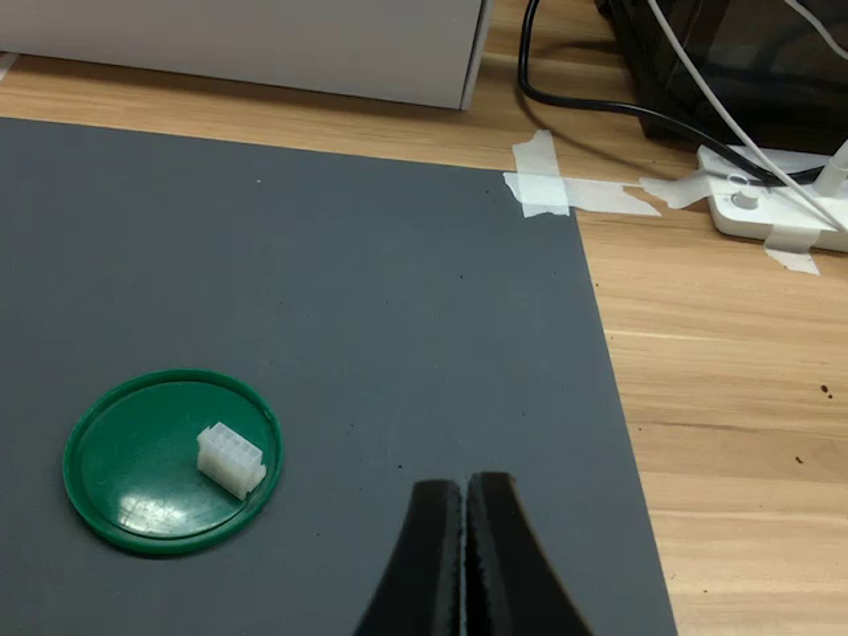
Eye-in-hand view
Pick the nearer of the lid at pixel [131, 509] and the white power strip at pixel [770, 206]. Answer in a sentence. The lid is nearer.
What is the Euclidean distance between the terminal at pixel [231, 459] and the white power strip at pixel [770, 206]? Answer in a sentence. I'd say 36.7cm.
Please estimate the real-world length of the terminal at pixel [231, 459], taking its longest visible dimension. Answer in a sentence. That's around 3.1cm.
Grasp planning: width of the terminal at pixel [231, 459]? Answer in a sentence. It measures about 2.0cm.
